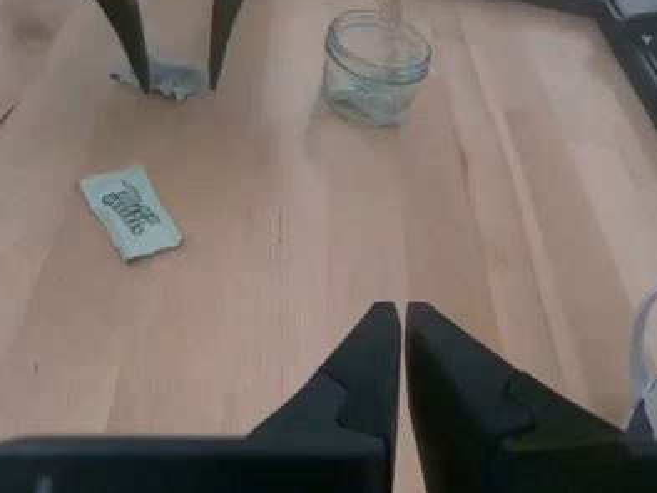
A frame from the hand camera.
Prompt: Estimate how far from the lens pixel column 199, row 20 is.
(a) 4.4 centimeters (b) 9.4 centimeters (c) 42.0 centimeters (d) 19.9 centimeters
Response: c

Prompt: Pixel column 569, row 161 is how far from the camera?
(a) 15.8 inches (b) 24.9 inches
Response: a

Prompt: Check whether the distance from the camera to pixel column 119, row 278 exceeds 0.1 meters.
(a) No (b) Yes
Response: b

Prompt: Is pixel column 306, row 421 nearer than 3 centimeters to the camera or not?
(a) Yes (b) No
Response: b

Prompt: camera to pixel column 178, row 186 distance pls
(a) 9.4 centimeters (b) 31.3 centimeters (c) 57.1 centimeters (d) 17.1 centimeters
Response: b

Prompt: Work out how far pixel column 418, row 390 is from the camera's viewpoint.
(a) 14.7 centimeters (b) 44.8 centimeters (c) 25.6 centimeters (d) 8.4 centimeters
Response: d

